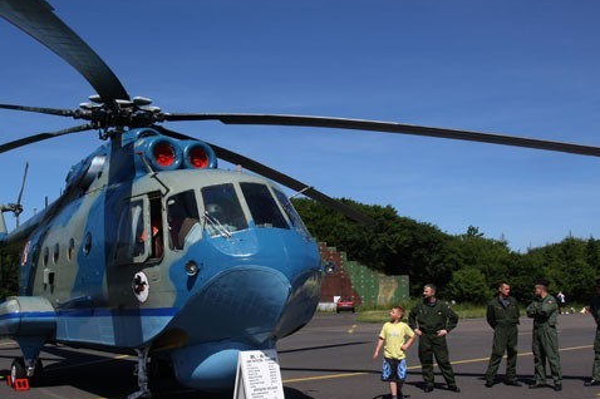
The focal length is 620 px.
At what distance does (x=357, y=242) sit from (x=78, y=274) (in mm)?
70729

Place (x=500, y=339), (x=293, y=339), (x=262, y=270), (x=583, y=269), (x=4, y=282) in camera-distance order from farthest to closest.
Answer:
(x=583, y=269)
(x=293, y=339)
(x=4, y=282)
(x=500, y=339)
(x=262, y=270)

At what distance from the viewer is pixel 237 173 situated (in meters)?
8.23

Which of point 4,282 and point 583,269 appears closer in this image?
point 4,282

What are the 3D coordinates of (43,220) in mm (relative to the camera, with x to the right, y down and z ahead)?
(-5522, 447, 13113)

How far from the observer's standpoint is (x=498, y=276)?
77.2m

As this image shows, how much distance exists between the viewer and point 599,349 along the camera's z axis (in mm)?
10997

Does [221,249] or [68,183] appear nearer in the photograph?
[221,249]

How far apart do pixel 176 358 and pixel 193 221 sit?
5.92 feet

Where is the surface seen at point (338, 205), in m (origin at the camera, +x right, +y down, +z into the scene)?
(0.65, 0.10, 10.66)

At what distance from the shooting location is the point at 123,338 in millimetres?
8365

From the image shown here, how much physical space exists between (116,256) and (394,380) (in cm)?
446

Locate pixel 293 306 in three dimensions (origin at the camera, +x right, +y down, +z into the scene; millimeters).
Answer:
(-88, 1312, 7608)

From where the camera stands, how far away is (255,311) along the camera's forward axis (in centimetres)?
742

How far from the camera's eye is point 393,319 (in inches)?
377

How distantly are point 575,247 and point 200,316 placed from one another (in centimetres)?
7799

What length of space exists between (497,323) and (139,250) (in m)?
6.62

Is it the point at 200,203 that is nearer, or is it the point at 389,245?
the point at 200,203

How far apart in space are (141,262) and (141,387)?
1.72 m

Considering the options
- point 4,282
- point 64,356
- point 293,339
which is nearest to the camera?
point 4,282

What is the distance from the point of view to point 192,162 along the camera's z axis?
9.44 m

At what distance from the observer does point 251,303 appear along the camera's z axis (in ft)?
24.1

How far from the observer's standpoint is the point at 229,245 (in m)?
7.31
